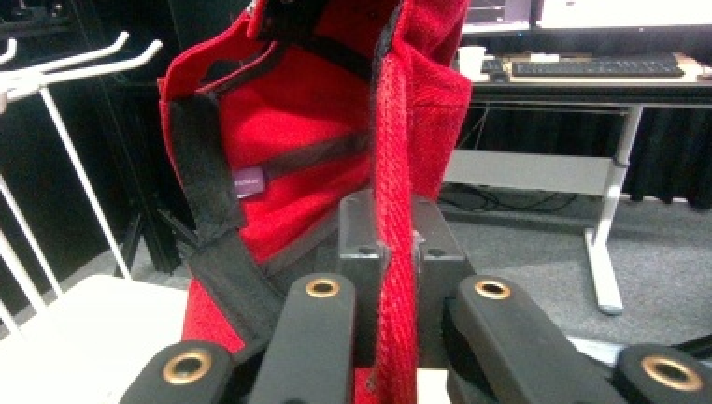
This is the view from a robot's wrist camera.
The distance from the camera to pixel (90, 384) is 0.516 m.
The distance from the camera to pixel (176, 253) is 1.759 m.
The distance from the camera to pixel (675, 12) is 1.363 m.
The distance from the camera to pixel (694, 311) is 1.360 m.
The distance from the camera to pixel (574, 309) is 1.392 m.
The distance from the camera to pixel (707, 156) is 1.813 m.
